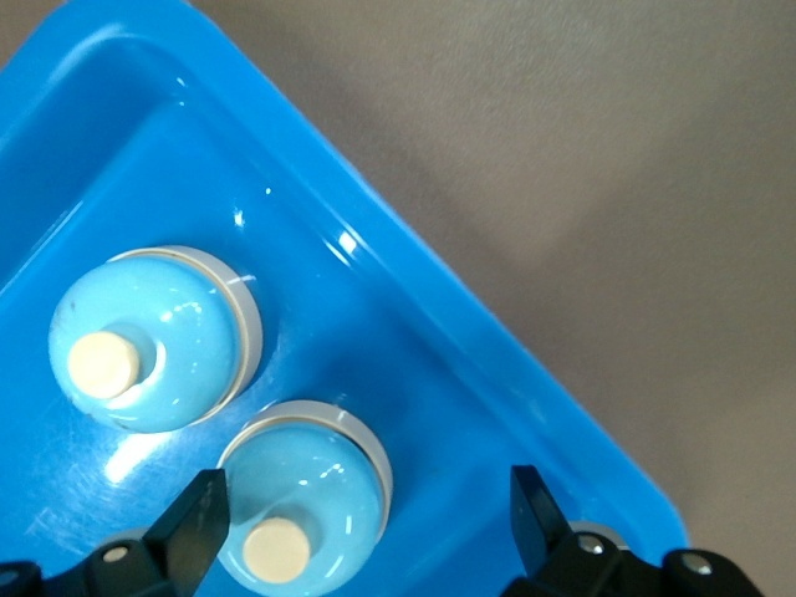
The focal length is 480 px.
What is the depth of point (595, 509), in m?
0.158
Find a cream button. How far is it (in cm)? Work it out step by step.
Pixel: (103, 363)
Edges: (67, 365), (138, 365)
Apparent size = 138 - 67 = 71 px
Real size ≈ 1.9 cm
Distance = focal length · real size / apparent size = 480 · 1.9 / 71 = 12.8 cm
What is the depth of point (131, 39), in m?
0.135
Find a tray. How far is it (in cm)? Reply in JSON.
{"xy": [144, 136], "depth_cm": 16.5}
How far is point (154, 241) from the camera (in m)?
0.172
